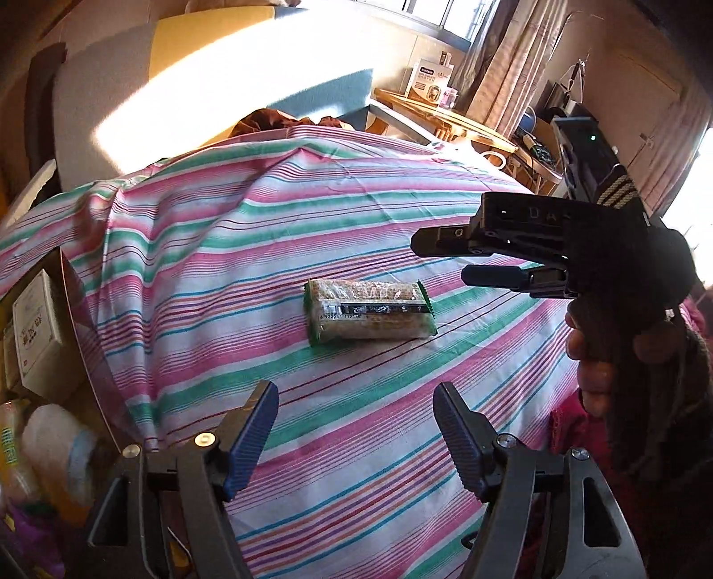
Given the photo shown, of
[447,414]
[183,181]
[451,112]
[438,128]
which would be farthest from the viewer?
[451,112]

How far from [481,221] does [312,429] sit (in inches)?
6.05

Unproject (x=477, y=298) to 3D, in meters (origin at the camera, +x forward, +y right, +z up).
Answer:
(0.281, 0.136, 0.015)

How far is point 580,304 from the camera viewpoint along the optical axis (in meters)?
0.103

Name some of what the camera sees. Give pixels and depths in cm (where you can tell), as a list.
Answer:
- striped cloth (276, 231): 26.6 cm
- bottle (53, 450)
- brown box (67, 311)
- cracker packet (368, 310): 20.9 cm
- wooden table (445, 117): 81.7 cm

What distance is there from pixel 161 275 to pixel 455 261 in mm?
315

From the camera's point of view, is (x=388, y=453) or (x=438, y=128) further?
(x=438, y=128)

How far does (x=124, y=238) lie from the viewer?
0.196m

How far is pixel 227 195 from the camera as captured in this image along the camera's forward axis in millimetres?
284

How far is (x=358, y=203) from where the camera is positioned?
1.084ft

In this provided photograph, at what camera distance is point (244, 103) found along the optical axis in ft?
2.006

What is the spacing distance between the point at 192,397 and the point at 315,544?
123 mm

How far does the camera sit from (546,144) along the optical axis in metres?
1.391

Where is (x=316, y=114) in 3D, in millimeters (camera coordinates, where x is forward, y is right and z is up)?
(743, -129, 665)

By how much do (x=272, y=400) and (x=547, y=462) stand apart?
110mm

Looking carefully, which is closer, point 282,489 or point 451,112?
point 282,489

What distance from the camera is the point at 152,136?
53.3cm

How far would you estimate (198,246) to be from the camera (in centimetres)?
21.5
